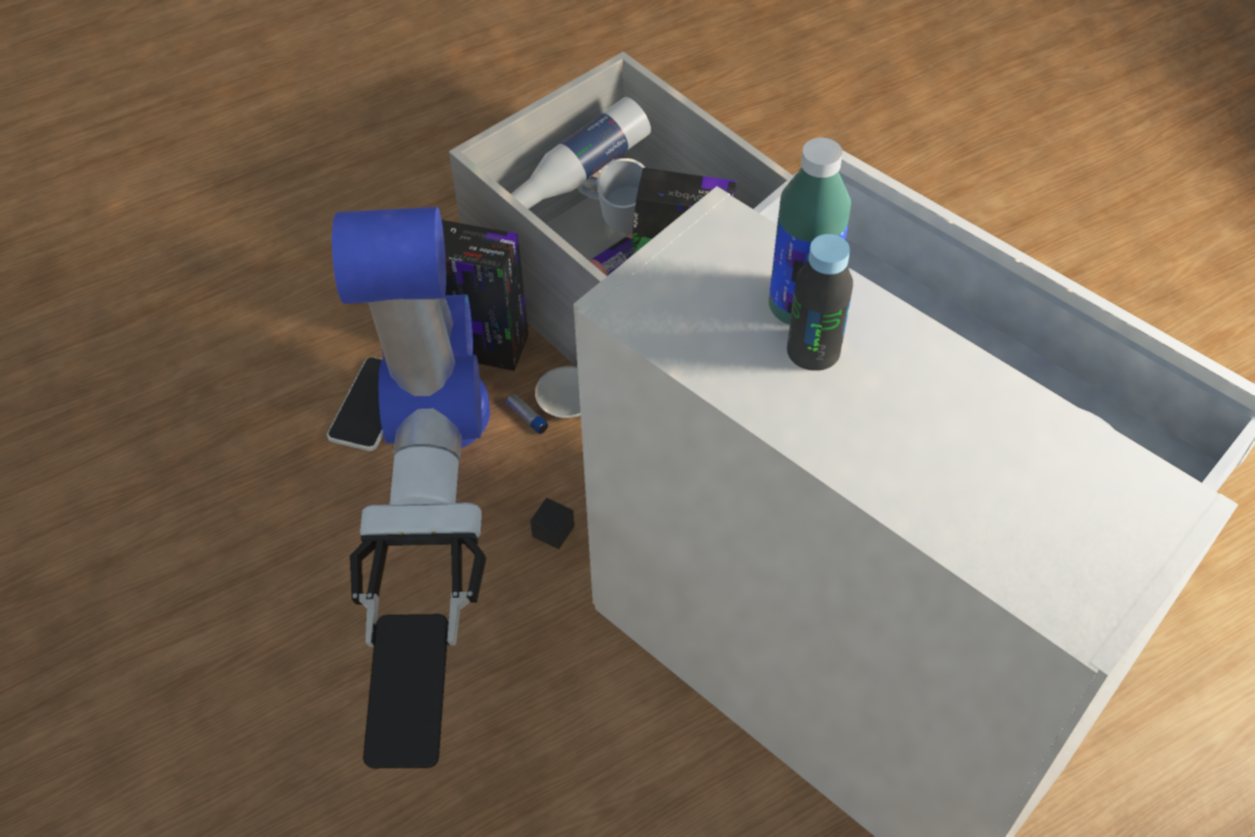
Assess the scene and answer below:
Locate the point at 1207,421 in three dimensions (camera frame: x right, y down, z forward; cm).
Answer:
(50.2, 0.3, 116.9)

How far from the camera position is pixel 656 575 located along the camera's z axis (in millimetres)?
1409

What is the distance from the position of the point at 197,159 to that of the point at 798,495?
1335mm

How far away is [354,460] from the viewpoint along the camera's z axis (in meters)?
1.732

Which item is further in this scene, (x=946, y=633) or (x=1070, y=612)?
(x=946, y=633)

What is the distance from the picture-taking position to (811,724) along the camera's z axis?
137.0 centimetres

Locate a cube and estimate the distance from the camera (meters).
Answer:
[552,523], 1.628 meters

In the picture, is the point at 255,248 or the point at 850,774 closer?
the point at 850,774

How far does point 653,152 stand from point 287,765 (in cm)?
97.4

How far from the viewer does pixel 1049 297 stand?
121.3cm

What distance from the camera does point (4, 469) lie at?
172.9 cm

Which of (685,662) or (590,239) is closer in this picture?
(685,662)

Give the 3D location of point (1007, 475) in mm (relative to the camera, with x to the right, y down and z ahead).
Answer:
(298, 45, 1060)

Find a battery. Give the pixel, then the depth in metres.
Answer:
(527, 414), 1.751 metres

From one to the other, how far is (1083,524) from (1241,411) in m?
0.215

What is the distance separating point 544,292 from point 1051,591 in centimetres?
92.1

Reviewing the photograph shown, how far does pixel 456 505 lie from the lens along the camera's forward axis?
4.551 feet

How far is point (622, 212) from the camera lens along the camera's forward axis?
1835 mm

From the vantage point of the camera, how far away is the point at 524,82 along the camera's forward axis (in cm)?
216.3
